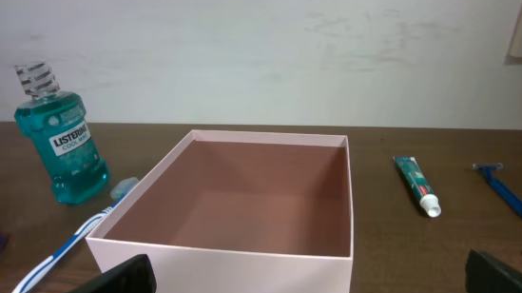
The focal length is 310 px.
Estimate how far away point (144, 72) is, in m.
0.597
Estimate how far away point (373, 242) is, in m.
0.345
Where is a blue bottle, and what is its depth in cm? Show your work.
Pixel: (49, 116)
Endpoints: (26, 65), (92, 196)
Size in pixels = √((92 - 26)² + (196 - 65)²) = 147 px
Physical size ≈ 17.5 cm
Depth = focal length × physical size / size in pixels = 310 × 17.5 / 147 = 36.9 cm
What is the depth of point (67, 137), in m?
0.377
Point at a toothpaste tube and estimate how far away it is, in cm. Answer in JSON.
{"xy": [428, 200], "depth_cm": 37.8}
